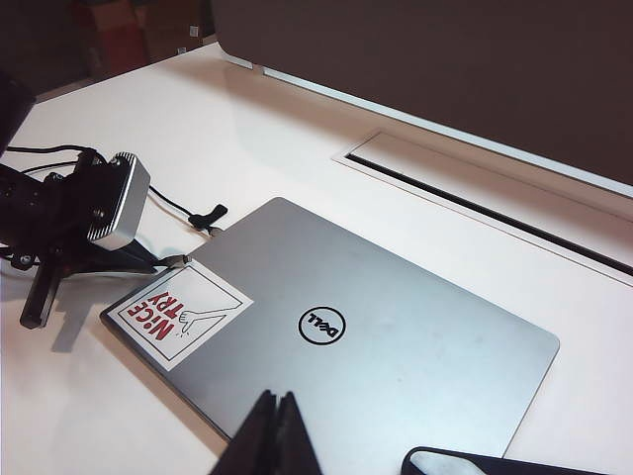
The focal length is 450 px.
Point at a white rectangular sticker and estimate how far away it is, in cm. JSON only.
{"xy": [180, 313], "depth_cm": 39.5}
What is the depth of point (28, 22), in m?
2.353
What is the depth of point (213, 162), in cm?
62.3
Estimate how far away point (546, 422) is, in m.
0.338
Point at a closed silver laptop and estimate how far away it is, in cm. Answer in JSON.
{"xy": [336, 336], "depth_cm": 37.4}
